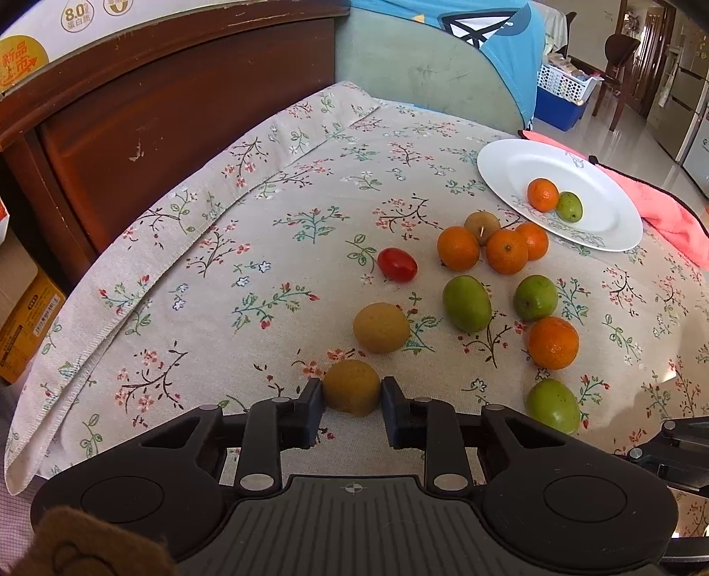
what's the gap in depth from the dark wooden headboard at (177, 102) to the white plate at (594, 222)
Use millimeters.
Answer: 67 mm more distance.
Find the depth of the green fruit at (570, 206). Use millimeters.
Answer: About 256 mm.
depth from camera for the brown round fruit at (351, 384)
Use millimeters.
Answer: Roughly 141 mm from the viewpoint.
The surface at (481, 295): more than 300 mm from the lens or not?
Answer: no
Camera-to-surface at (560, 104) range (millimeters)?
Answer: Somewhere near 1294 mm.
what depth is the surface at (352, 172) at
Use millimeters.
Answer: Its depth is about 308 mm.
